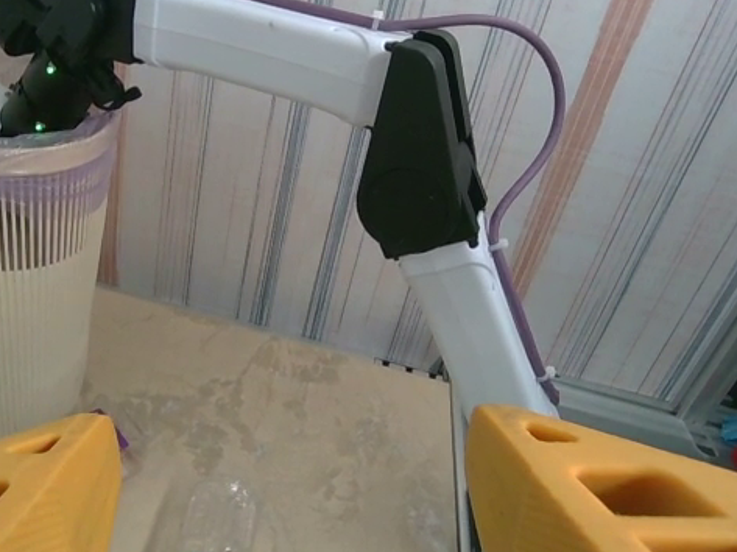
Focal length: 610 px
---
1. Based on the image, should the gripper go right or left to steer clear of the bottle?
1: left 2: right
2
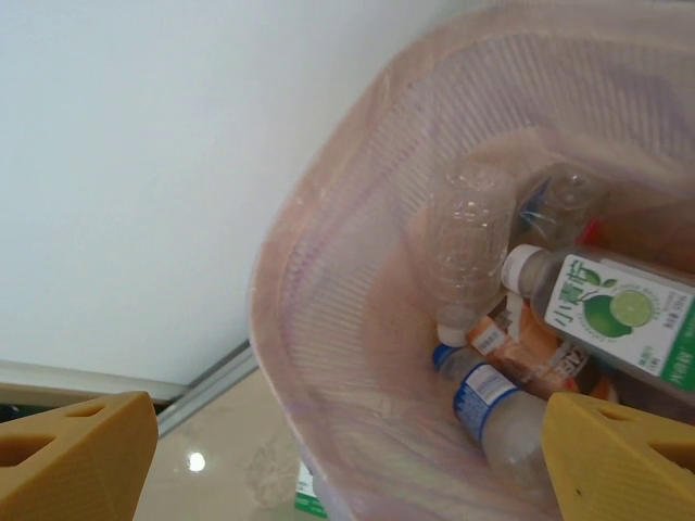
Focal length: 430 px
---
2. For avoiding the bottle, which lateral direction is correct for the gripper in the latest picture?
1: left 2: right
1
